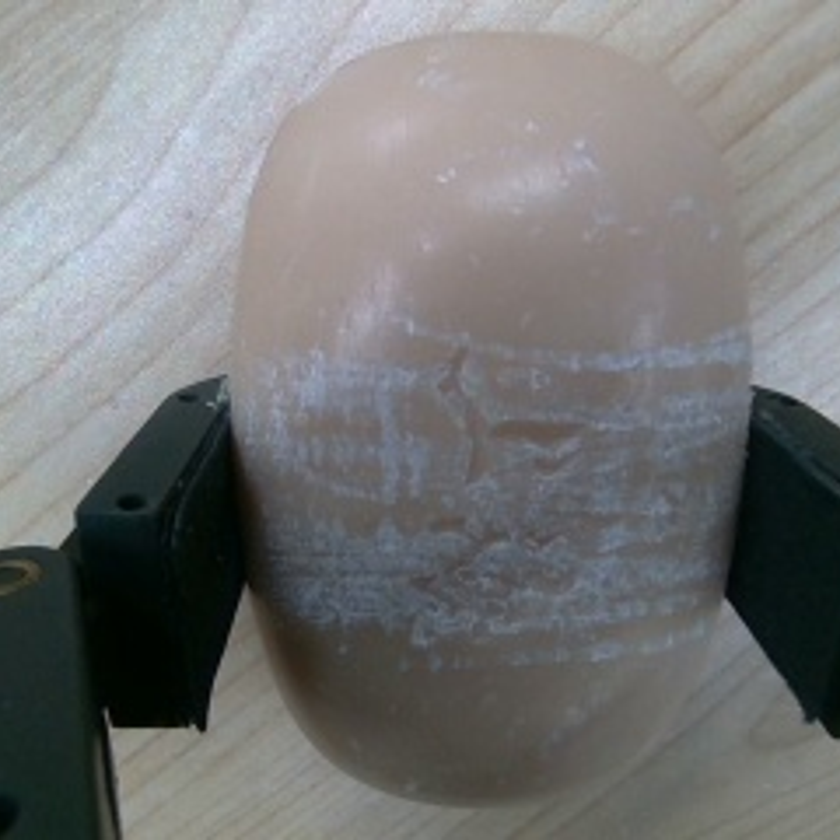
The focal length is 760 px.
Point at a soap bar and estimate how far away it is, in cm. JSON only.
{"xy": [488, 372], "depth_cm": 6.5}
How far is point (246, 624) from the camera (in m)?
0.10
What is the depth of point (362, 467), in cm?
6.8
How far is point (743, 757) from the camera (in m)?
0.11
